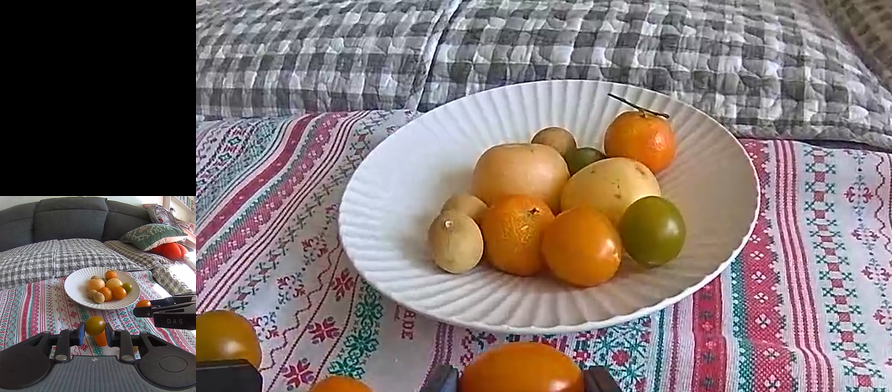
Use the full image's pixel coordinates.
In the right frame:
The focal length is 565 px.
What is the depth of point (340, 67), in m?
0.437
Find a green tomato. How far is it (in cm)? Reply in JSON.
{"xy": [651, 230], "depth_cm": 23.4}
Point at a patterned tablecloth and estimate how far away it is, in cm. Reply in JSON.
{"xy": [850, 264], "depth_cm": 25.6}
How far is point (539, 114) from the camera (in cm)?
35.2
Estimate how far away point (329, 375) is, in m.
0.250
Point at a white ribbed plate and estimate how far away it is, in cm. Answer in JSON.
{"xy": [720, 218], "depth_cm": 25.2}
